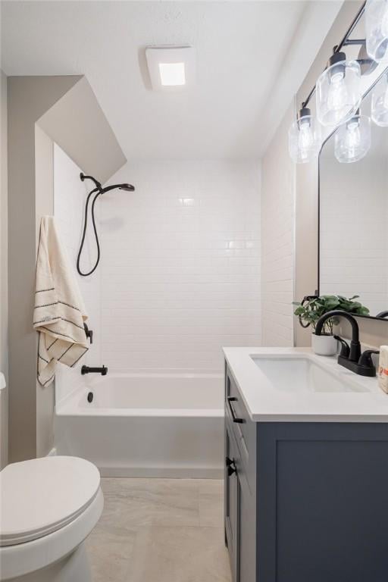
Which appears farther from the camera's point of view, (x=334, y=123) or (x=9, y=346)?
(x=9, y=346)

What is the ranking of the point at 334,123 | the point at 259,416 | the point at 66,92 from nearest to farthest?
the point at 259,416
the point at 334,123
the point at 66,92

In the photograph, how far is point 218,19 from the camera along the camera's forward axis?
127 cm

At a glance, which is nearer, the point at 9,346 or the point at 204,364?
the point at 9,346

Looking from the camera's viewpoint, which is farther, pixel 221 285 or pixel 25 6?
pixel 221 285

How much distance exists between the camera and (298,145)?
4.32 ft

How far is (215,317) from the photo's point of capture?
8.80 ft

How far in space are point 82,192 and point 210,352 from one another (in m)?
1.80

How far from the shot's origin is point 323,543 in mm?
592

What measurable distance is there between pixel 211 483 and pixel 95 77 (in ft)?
8.40

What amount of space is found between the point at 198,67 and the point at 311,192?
0.93 m

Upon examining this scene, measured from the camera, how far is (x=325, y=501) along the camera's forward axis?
59 cm

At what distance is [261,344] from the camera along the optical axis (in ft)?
8.63

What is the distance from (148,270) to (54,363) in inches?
48.9

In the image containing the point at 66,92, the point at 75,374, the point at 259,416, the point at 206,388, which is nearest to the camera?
the point at 259,416

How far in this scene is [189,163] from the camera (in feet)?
8.79

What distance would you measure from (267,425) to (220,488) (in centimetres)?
147

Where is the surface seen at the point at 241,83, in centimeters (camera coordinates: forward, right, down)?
(167, 28, -123)

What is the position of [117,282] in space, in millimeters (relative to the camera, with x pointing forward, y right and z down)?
(2697, -739, -84)

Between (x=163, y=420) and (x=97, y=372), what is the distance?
792mm

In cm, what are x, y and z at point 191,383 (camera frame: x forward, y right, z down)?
(255, -2, 84)

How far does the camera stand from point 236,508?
95 cm

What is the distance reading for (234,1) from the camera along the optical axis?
1.19m
